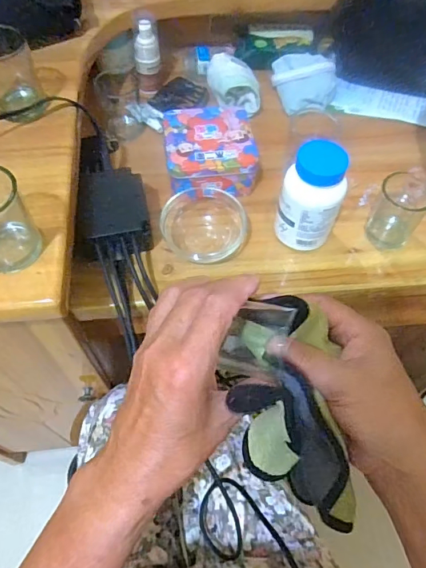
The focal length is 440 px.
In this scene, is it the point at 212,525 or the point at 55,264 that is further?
the point at 212,525

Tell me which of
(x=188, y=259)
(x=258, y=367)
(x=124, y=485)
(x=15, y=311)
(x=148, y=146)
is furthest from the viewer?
(x=148, y=146)

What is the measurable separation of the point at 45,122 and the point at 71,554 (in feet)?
1.214

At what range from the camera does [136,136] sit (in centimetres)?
56.9

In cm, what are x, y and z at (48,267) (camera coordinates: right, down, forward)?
(-13.1, -1.3, 34.9)

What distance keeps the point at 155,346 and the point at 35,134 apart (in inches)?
10.87

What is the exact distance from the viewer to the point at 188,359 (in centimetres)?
24.6

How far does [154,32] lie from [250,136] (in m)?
0.196

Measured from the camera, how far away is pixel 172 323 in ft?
0.890

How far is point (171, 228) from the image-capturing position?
0.484m

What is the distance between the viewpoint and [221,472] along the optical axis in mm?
525

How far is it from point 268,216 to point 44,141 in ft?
0.801

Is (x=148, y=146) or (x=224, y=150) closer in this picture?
(x=224, y=150)

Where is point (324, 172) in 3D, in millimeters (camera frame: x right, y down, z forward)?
(103, -102, 403)

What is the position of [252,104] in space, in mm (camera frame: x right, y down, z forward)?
(52, -238, 579)

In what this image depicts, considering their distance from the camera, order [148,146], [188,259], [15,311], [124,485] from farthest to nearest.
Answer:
1. [148,146]
2. [188,259]
3. [15,311]
4. [124,485]

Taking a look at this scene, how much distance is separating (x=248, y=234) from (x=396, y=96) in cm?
32.4

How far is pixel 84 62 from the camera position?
0.484 metres

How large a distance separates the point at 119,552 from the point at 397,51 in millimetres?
636

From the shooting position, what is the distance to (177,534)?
0.557 meters

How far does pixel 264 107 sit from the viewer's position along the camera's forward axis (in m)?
0.604

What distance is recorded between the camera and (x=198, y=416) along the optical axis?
0.841 ft
